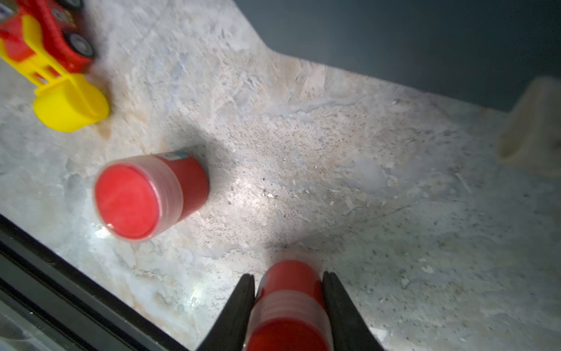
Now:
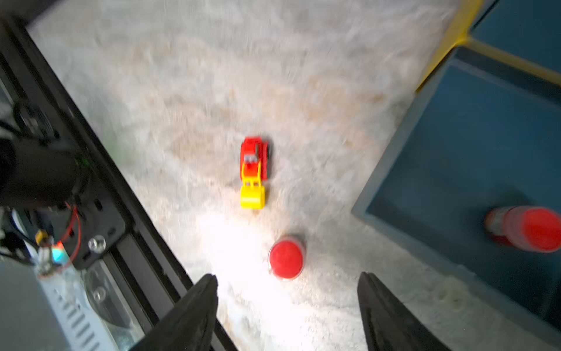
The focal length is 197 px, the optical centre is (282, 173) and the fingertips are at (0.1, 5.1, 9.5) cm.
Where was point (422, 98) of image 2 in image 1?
out of view
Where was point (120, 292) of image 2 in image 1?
out of view
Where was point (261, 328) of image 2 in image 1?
[182, 300]
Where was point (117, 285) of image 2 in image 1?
out of view
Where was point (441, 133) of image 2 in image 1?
out of view
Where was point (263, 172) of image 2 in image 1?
[56, 42]
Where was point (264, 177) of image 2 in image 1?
[68, 54]
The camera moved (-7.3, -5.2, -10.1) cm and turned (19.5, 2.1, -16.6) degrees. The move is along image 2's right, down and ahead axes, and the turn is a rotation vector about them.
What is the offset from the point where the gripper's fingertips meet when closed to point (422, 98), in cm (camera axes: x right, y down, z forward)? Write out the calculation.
Same point in image 1: out of view, so can't triangulate
Depth ≈ 20.7 cm
Right of the camera ≈ 14.7 cm
Down from the camera ≈ -7.4 cm
Offset = (right, down, depth) - fingertips = (14.7, -7.4, 20.7) - (0.1, 5.1, 9.5) = (14.6, -12.5, 11.2) cm
If I closed now, would that point be between the fingertips? no
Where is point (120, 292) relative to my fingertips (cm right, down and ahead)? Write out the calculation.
Same point in image 1: out of view, so can't triangulate
Depth ≈ 21.5 cm
Right of the camera ≈ -17.8 cm
Down from the camera ≈ 12.2 cm
Offset = (right, down, depth) - fingertips = (-17.8, 12.2, 21.5) - (0.1, 5.1, 9.5) = (-17.9, 7.1, 12.0) cm
If I closed now, would that point be between the fingertips? no
